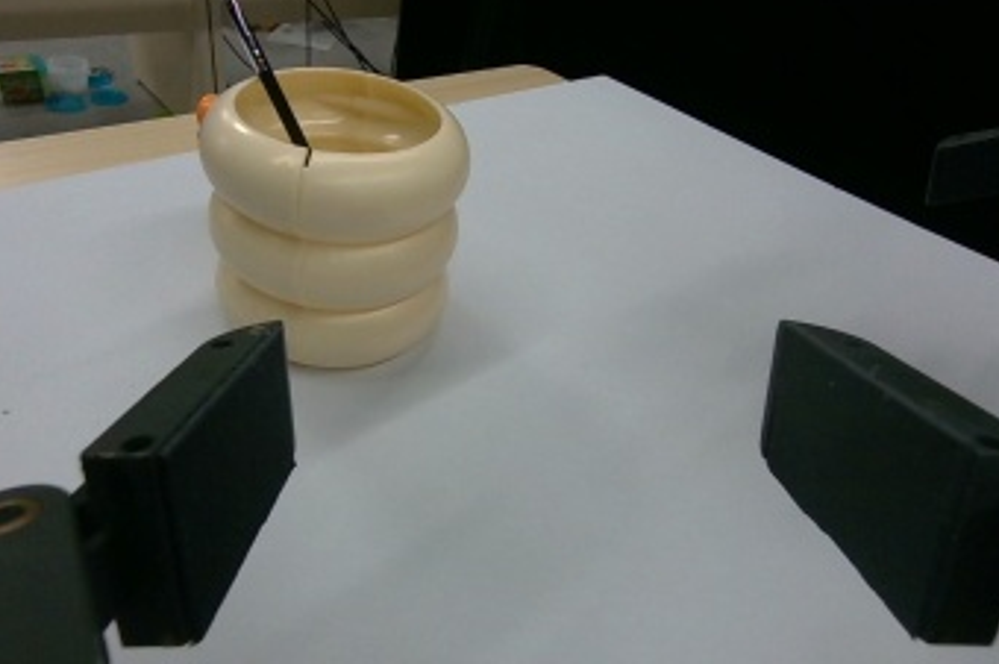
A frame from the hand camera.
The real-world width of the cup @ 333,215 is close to 95 mm.
